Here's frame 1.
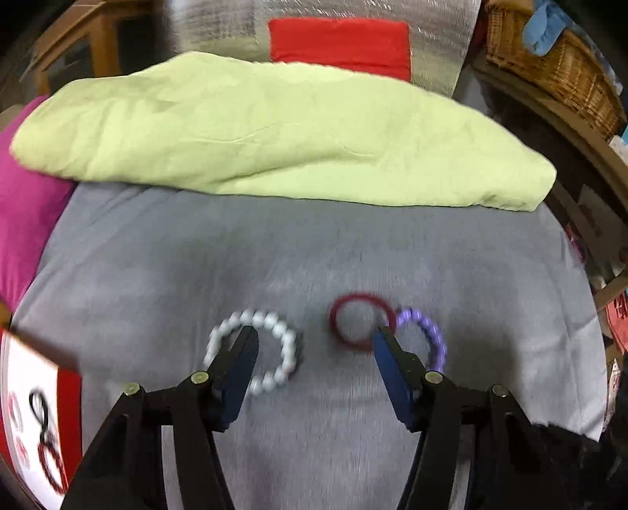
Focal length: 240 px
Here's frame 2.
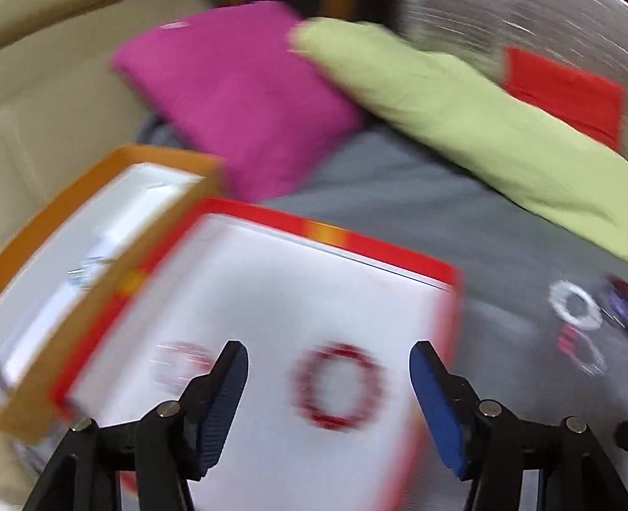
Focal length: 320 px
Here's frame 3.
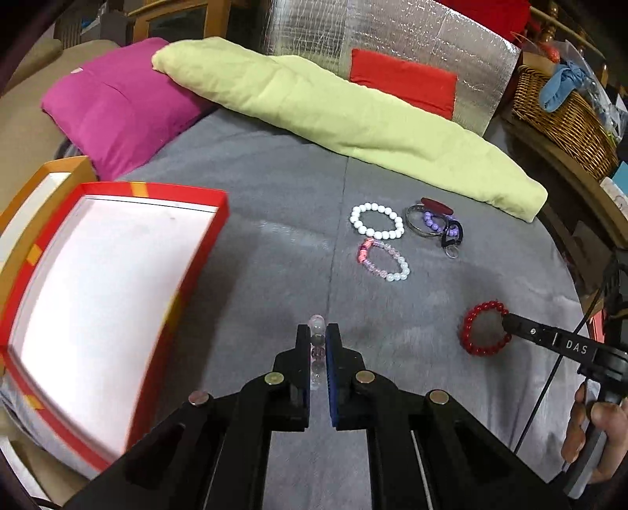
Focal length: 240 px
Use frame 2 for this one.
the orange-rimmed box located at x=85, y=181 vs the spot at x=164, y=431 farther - the orange-rimmed box located at x=85, y=181
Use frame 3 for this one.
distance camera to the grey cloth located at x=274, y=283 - 205 millimetres
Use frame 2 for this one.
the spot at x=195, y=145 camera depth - 376 millimetres
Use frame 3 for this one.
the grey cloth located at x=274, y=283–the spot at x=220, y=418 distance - 146 millimetres
